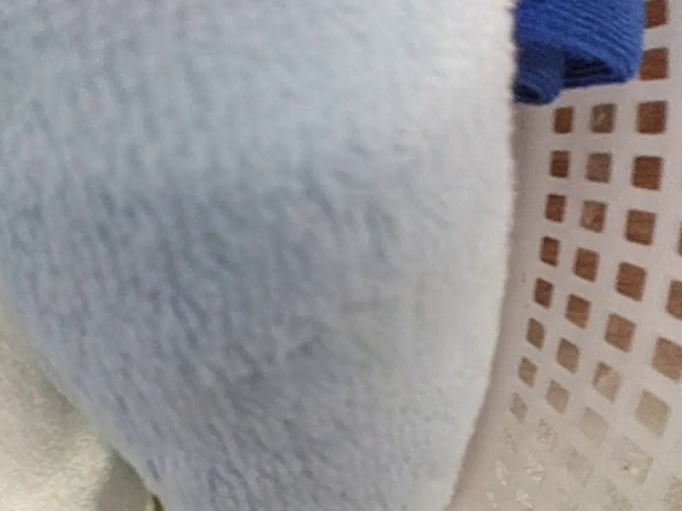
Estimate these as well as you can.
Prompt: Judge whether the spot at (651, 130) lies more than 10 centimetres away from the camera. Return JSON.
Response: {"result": false}

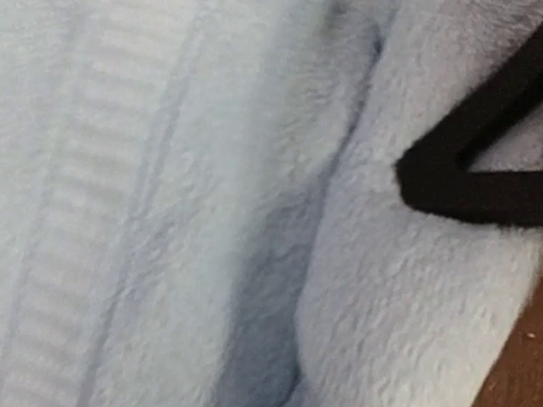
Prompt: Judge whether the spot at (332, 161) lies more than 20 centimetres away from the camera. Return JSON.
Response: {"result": false}

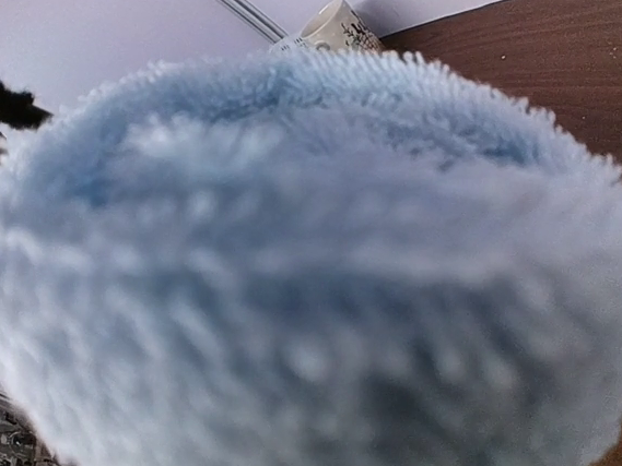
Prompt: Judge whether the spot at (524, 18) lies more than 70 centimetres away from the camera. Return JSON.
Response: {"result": false}

